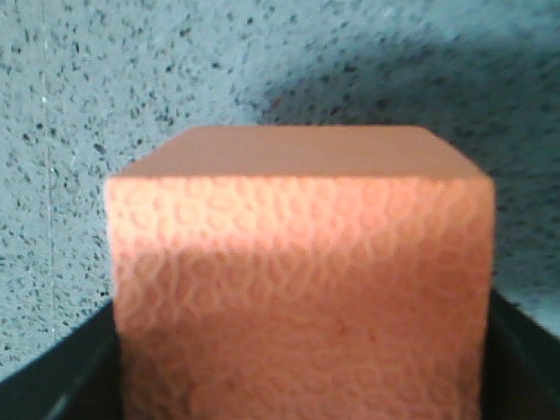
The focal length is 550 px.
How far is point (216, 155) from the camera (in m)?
0.10
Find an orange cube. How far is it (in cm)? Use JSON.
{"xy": [300, 268], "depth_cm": 8.5}
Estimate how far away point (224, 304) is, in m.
0.09
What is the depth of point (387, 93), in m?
0.16
